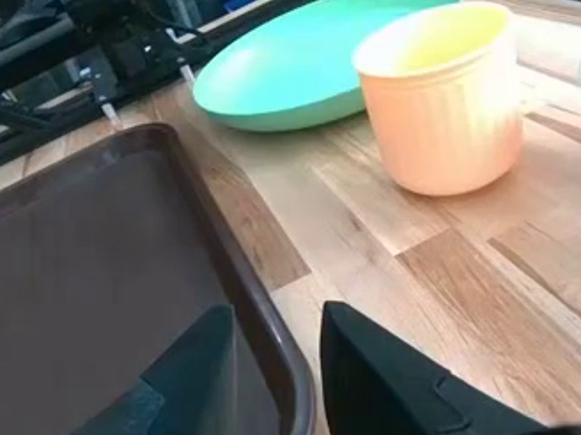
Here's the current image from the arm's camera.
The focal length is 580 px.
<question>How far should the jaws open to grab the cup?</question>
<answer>8.1 cm</answer>
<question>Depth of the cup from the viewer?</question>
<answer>30.9 cm</answer>
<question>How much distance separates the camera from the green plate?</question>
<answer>58.1 cm</answer>
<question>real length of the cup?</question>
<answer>11.4 cm</answer>
